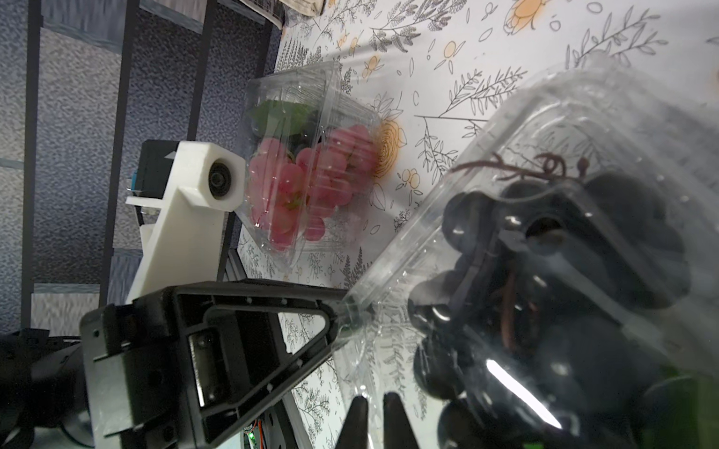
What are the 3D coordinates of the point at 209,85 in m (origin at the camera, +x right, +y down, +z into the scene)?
(-0.242, -0.210, 0.526)

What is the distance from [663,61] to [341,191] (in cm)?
17.3

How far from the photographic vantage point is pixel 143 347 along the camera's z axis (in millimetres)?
125

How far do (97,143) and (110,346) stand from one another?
491mm

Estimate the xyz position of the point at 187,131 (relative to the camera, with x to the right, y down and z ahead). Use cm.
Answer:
(-28.2, -14.2, 53.2)

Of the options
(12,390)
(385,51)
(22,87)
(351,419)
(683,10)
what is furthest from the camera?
(22,87)

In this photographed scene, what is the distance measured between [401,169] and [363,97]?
0.09m

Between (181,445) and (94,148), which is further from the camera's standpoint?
(94,148)

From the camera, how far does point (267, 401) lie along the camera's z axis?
13.0 cm

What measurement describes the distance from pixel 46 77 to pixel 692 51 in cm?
63.4

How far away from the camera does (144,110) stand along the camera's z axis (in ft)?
1.63

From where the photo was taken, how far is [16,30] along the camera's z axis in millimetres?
411

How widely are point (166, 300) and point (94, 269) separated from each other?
21.26 inches

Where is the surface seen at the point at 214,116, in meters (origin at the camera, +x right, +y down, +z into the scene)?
(-0.243, -0.169, 0.543)

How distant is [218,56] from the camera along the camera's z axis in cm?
51.9

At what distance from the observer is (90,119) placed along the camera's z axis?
47.1 centimetres

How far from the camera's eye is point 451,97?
0.620ft

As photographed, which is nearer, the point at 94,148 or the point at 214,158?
the point at 214,158

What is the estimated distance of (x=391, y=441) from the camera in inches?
2.84

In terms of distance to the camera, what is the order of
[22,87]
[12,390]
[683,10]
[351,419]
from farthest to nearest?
[22,87]
[12,390]
[683,10]
[351,419]

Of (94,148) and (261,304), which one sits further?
(94,148)

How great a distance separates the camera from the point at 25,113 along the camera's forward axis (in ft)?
1.44

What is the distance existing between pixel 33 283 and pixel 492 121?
0.68 m
